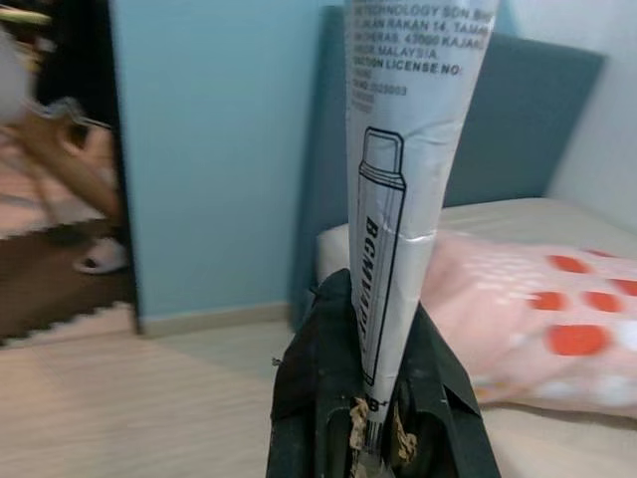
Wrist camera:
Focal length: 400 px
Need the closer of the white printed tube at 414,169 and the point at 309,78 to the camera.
the white printed tube at 414,169
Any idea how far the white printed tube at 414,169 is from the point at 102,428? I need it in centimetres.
approximately 107.3 cm
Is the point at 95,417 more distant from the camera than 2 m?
no
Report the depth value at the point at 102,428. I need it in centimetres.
approximately 89.8 cm
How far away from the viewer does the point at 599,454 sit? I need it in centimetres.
approximately 49.4 cm
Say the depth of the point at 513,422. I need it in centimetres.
approximately 52.4 cm
